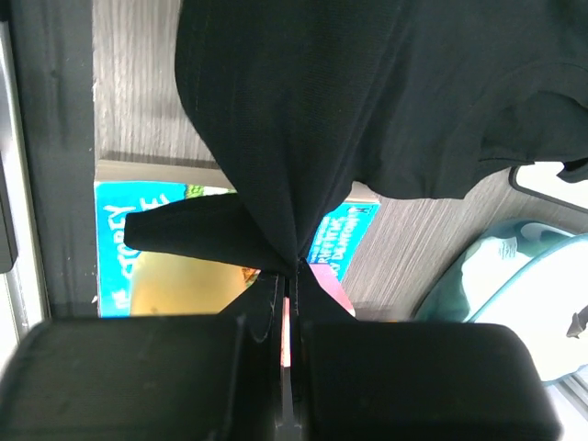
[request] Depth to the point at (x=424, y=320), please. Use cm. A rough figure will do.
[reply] 42
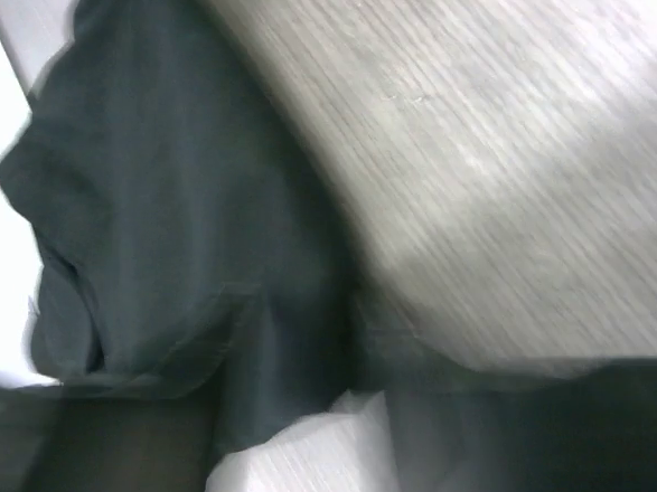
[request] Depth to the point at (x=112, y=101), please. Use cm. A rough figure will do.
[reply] 22
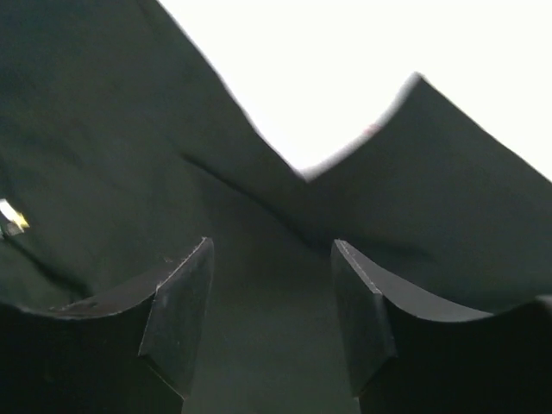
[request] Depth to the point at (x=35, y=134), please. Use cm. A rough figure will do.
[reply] 21
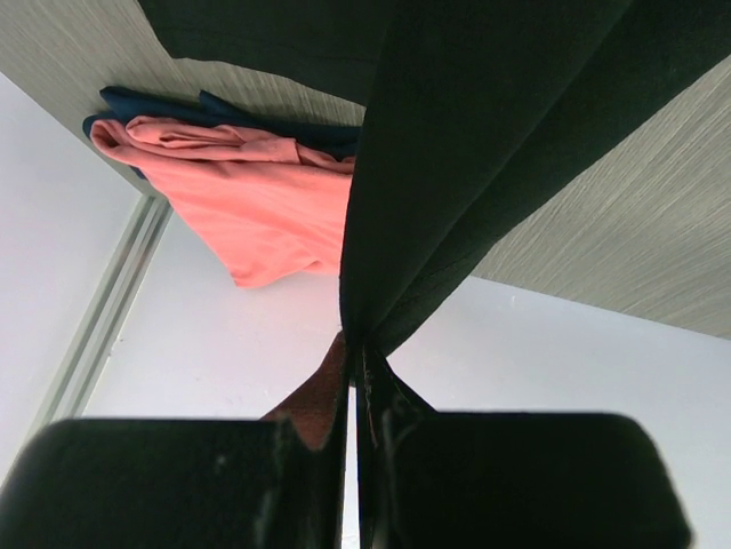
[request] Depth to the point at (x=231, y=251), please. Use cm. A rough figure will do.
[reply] 47
